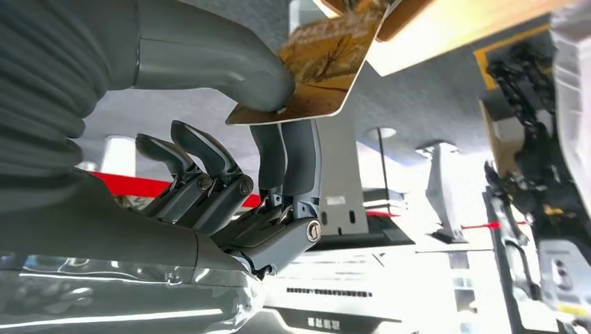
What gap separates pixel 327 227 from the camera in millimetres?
942

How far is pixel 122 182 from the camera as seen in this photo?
26.58 inches
